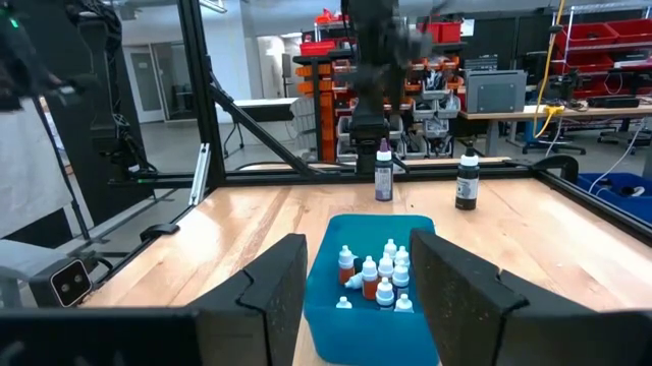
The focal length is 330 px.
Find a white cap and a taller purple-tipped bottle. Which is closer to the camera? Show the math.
White cap: pixel (405, 303), depth ≈ 34.3 cm
Taller purple-tipped bottle: pixel (383, 181), depth ≈ 66.3 cm
Comparison: 34.3 < 66.3
Closer to the camera: white cap
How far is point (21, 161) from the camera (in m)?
2.487
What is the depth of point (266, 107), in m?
4.394
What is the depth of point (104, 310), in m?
0.035
